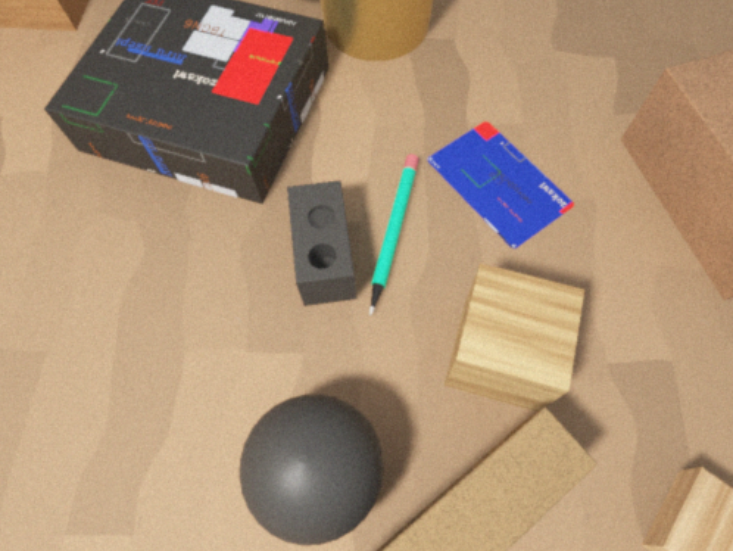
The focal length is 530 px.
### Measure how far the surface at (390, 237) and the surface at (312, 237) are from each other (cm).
5.2cm

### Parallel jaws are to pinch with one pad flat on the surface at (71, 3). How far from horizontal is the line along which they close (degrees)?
0 degrees

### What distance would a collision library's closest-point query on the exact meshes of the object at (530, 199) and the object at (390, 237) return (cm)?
0.7cm

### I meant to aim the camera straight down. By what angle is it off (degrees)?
25 degrees

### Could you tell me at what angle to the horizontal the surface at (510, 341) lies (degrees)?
0 degrees

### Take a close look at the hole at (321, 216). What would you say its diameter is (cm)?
1.6cm

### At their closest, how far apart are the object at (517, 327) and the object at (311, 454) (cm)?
4.8cm

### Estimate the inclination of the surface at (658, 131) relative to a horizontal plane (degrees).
90 degrees

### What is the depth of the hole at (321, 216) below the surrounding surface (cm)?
0.4cm

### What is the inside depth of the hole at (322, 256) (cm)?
1.6cm

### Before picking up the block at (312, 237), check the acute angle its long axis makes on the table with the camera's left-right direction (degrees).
82 degrees

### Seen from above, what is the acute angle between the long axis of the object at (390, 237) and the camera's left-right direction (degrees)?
76 degrees

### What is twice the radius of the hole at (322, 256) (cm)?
1.6cm

